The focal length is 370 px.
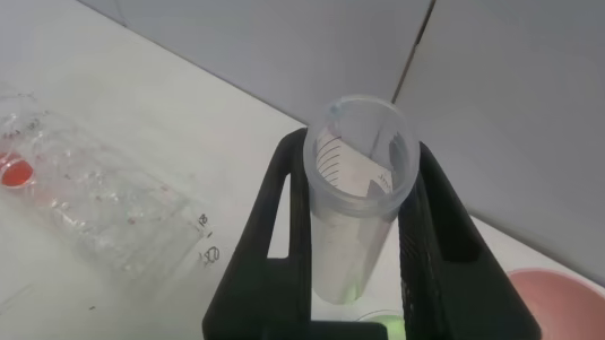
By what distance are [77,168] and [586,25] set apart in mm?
438

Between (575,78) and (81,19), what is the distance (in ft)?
2.015

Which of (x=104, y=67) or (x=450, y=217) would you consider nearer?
(x=450, y=217)

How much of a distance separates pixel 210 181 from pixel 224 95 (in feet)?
0.419

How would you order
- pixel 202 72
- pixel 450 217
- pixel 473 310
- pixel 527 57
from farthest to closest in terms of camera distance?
pixel 202 72 → pixel 527 57 → pixel 450 217 → pixel 473 310

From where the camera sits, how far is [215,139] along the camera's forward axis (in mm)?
439

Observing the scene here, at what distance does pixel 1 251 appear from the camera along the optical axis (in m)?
0.360

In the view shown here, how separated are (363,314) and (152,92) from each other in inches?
14.45

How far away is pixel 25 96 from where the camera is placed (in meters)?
0.465

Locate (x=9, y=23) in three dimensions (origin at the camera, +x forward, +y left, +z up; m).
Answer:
(0.540, 0.421, 0.212)

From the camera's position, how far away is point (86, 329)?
1.068ft

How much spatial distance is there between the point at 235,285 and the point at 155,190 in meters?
0.341

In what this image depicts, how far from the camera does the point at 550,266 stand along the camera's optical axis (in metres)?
0.374

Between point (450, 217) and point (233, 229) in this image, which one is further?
point (233, 229)

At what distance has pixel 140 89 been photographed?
47.9 centimetres

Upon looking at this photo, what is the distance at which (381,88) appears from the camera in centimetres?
35.1

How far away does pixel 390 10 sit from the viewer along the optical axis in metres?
0.287

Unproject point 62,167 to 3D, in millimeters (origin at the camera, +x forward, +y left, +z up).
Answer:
(365, 232, 2)

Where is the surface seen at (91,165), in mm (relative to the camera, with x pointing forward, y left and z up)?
(378, 212, 5)

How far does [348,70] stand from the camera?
358 millimetres

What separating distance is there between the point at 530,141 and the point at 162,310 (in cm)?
35.3

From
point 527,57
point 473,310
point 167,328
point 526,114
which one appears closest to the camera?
point 473,310

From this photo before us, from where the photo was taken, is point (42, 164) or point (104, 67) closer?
point (42, 164)
